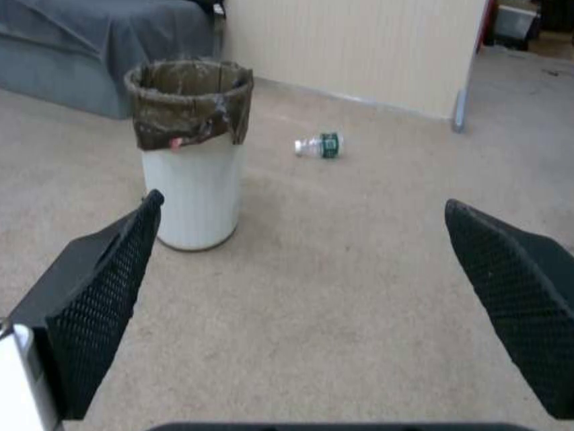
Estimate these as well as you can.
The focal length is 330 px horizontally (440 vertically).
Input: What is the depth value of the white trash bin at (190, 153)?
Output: 59.8 cm
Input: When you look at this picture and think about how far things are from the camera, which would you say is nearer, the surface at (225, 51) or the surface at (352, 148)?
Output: The surface at (352, 148)
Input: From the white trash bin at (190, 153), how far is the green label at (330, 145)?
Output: 58.8 cm
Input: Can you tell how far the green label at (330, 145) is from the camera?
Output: 108.8 cm
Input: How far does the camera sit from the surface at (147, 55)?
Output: 117.9 cm
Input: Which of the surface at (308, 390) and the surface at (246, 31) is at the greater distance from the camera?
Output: The surface at (246, 31)
